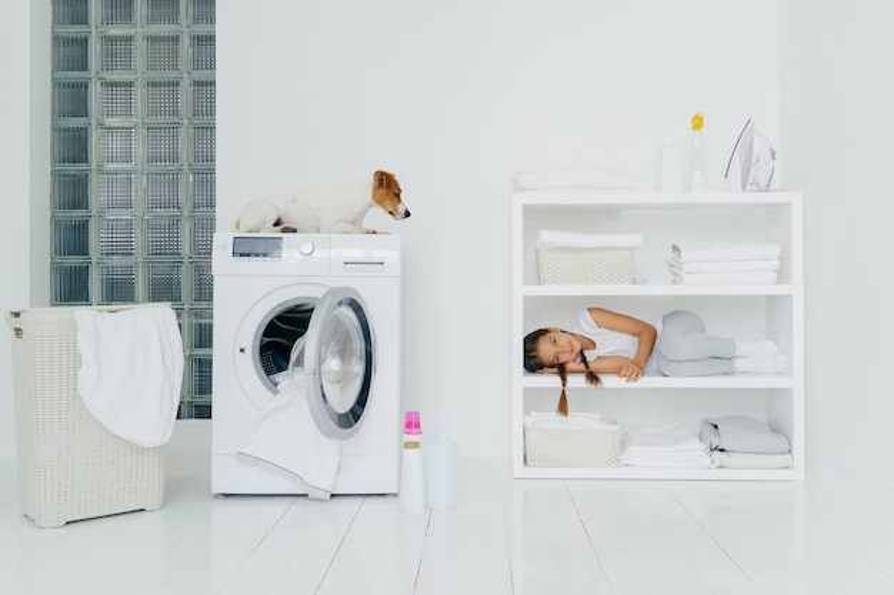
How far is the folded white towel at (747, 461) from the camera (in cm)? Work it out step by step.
Opposite edges: (711, 459), (793, 462)
Real size ≈ 26.6 cm
Size in the image = √((793 − 711)² + (462 − 459)²) = 82 px
Focal length ≈ 840 px
Depth = focal length × real size / size in the image = 840 × 26.6 / 82 = 272.5 cm
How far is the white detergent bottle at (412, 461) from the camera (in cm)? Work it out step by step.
Opposite edges: (412, 410), (412, 512)
Real size ≈ 28.2 cm
Size in the image = 512 − 410 = 102 px
Depth = focal length × real size / size in the image = 840 × 28.2 / 102 = 232.2 cm
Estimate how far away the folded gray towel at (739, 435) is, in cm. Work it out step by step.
Opposite edges: (699, 433), (788, 437)
Real size ≈ 29.2 cm
Size in the image = √((788 − 699)² + (437 − 433)²) = 89 px
Depth = focal length × real size / size in the image = 840 × 29.2 / 89 = 275.6 cm
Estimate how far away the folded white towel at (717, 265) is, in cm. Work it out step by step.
Opposite edges: (668, 266), (780, 266)
Real size ≈ 36.8 cm
Size in the image = 780 − 668 = 112 px
Depth = focal length × real size / size in the image = 840 × 36.8 / 112 = 276.0 cm
